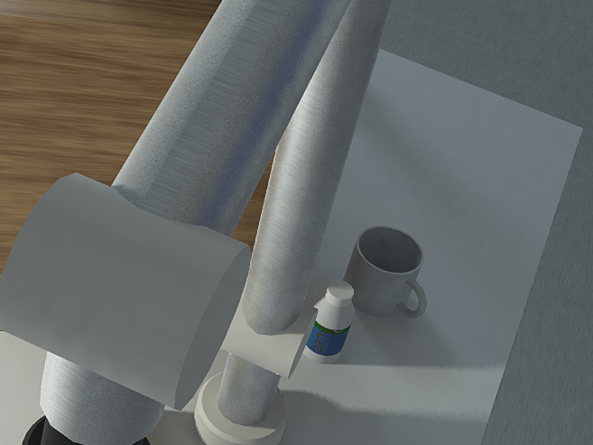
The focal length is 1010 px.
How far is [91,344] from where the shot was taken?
15.56 inches

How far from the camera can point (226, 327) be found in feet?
1.469

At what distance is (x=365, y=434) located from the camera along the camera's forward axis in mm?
1123

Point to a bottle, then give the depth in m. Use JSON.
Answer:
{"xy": [330, 323], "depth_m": 1.140}

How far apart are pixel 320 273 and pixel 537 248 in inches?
13.20

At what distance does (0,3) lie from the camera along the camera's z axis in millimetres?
864

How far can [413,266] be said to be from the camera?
50.17 inches

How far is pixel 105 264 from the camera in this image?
0.391m

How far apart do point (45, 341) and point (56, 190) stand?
6.2cm

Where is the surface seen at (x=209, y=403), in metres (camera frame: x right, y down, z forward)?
(-0.092, 0.192, 1.064)

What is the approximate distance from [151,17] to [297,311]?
0.302 meters

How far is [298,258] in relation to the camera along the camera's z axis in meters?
0.879

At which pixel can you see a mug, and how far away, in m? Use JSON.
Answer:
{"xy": [382, 284], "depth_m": 1.226}

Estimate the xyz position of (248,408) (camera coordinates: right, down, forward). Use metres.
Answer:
(-0.049, 0.191, 1.033)

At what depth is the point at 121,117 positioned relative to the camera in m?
0.938

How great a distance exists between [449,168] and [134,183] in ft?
3.757

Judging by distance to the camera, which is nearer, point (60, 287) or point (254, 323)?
point (60, 287)
